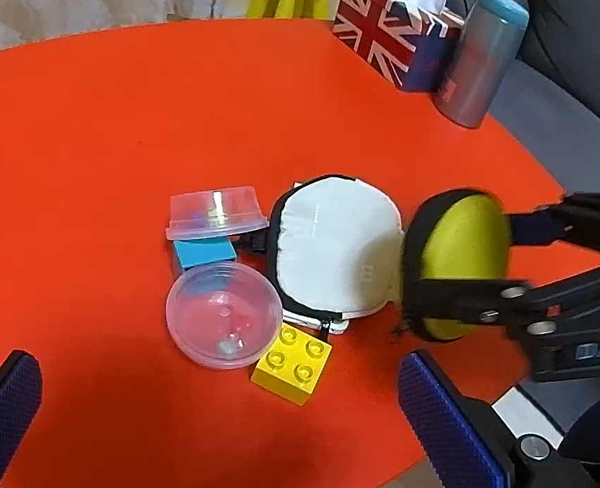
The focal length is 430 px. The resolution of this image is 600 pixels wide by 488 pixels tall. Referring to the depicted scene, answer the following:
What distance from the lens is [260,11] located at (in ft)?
4.966

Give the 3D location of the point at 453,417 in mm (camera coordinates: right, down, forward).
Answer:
(35, 37, 84)

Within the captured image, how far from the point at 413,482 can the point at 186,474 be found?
2.032ft

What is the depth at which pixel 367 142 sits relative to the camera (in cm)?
39.3

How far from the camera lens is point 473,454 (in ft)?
0.243

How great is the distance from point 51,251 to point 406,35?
42.8 centimetres

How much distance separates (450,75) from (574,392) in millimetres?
690

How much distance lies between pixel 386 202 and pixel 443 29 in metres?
0.299

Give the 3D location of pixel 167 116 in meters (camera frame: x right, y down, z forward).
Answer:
(-0.113, -0.112, 0.350)

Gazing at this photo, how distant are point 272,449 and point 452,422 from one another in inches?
5.48

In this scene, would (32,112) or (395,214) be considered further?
(32,112)

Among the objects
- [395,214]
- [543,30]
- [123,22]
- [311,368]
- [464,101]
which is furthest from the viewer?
[123,22]

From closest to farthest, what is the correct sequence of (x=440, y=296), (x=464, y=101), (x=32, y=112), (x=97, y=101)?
(x=440, y=296) < (x=32, y=112) < (x=97, y=101) < (x=464, y=101)

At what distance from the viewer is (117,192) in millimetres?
280

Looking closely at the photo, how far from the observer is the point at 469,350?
269 millimetres

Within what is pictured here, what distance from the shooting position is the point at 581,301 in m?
0.129

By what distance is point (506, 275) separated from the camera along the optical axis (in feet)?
0.714

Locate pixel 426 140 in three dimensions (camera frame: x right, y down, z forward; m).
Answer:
(0.134, -0.105, 0.426)

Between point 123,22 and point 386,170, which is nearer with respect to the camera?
point 386,170

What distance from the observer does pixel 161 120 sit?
13.53 inches

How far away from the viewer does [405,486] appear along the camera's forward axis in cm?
64.5

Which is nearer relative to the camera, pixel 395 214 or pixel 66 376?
pixel 66 376

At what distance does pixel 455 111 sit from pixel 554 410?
0.703 meters
